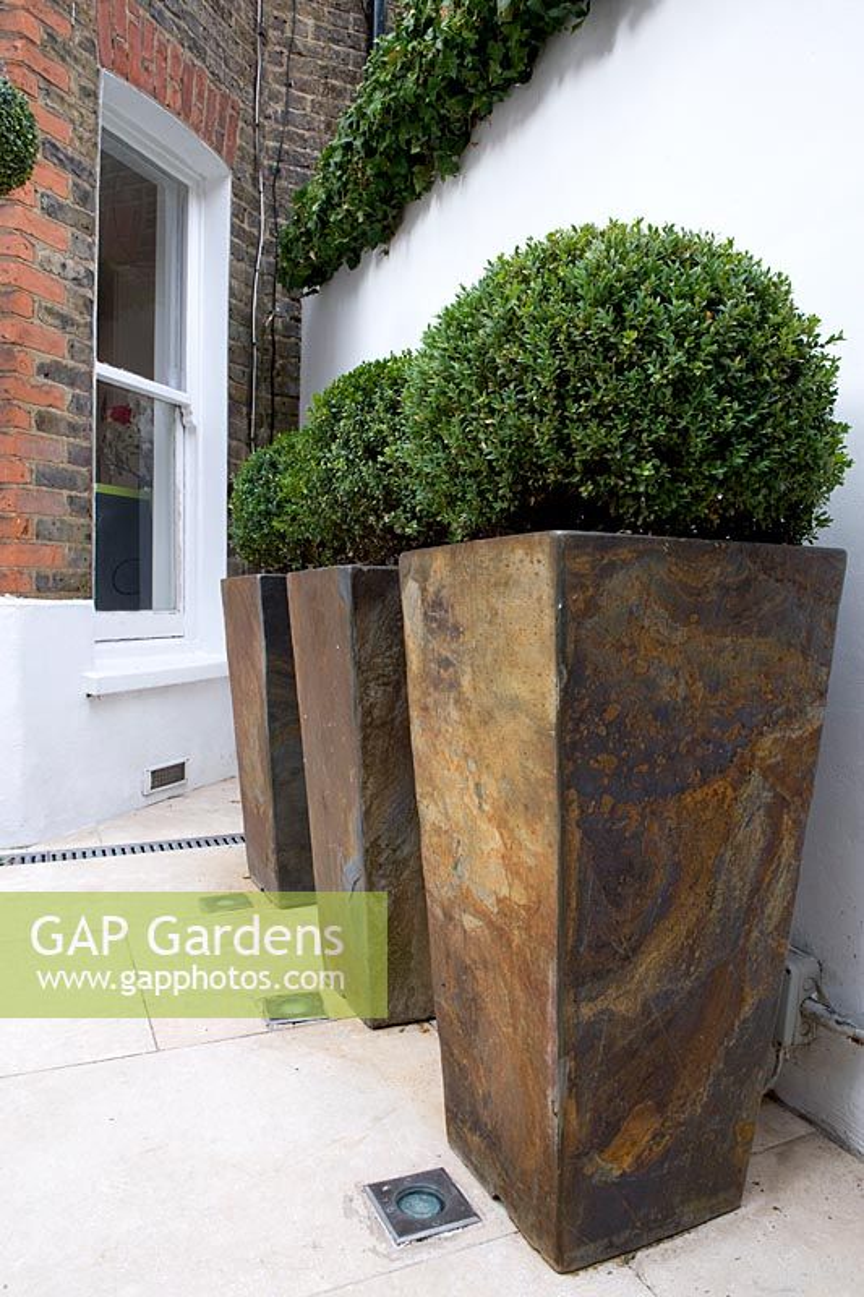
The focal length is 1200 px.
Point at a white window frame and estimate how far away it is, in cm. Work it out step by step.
Pixel: (190, 399)
Endpoints: (180, 122), (180, 652)
Size in the image = 652 - 122 = 530 px
Real size ≈ 155.5 cm
Depth = focal length × real size / size in the image = 1200 × 155.5 / 530 = 352.1 cm
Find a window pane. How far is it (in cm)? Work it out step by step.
Pixel: (138, 265)
Endpoints: (125, 145), (148, 375)
Size in the image = √((148 - 125)² + (375 - 145)²) = 231 px
Real size ≈ 64.1 cm
Depth = focal length × real size / size in the image = 1200 × 64.1 / 231 = 333.0 cm
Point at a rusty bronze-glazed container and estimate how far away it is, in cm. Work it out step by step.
Pixel: (610, 856)
Endpoints: (597, 1258), (623, 539)
Size in the image = √((623 - 597)² + (1258 - 539)²) = 719 px
Real size ≈ 86.2 cm
Depth = focal length × real size / size in the image = 1200 × 86.2 / 719 = 143.9 cm
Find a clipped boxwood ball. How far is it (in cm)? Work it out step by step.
Pixel: (628, 394)
Endpoints: (407, 391), (835, 398)
Size in the image = √((835 - 407)² + (398 - 391)²) = 428 px
Real size ≈ 50.8 cm
Depth = focal length × real size / size in the image = 1200 × 50.8 / 428 = 142.4 cm
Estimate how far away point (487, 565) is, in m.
1.426
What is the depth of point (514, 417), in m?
1.415
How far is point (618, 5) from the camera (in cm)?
218.2
